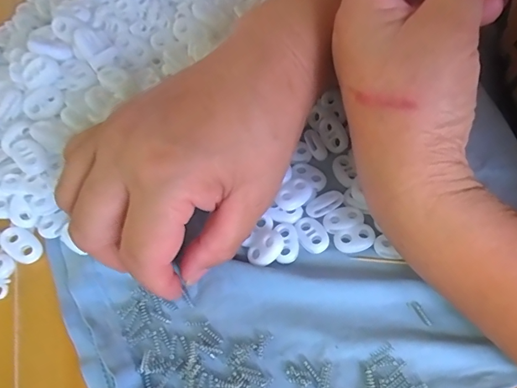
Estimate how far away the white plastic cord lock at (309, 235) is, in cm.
22.3
